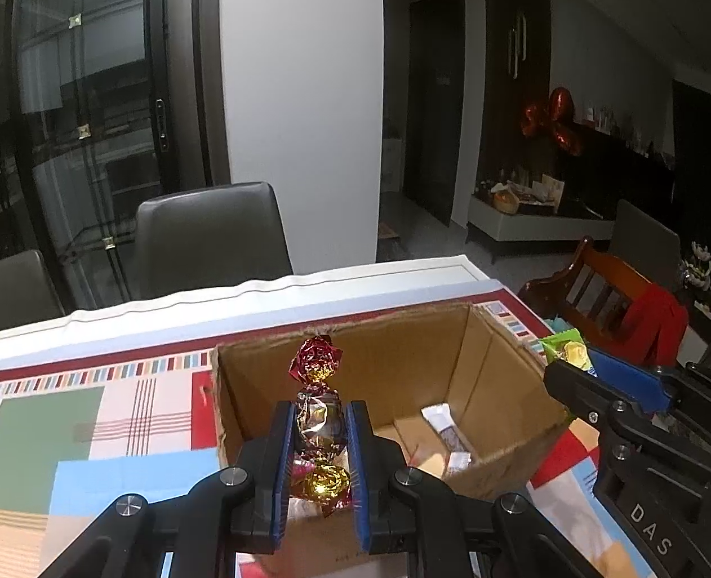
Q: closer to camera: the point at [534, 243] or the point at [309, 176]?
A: The point at [309, 176].
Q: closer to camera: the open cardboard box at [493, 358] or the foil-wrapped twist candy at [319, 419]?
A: The foil-wrapped twist candy.
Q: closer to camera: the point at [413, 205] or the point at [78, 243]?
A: The point at [78, 243].
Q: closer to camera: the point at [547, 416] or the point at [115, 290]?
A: The point at [547, 416].
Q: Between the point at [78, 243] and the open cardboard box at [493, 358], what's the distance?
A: Around 1627 mm.
